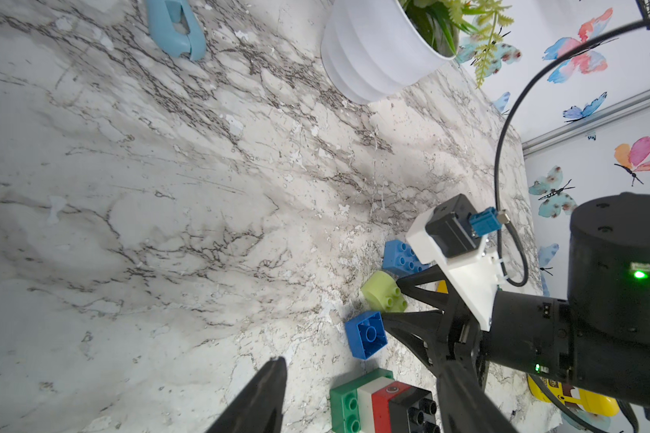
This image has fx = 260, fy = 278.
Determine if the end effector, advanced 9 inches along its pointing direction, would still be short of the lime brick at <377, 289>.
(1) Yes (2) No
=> 2
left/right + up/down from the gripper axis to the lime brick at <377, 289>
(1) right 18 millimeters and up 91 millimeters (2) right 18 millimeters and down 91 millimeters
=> 2
